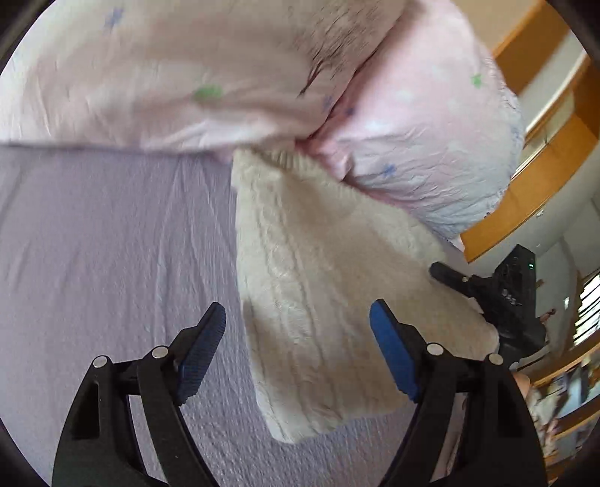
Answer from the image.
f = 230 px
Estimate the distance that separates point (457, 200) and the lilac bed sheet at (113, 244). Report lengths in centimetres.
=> 43.2 centimeters
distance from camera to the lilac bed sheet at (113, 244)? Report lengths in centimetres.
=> 10.4 centimeters
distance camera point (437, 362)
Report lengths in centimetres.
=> 6.2 centimeters
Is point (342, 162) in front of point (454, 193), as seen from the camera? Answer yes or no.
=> yes
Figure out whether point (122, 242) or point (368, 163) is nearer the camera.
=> point (122, 242)
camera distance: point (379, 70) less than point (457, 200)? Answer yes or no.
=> yes
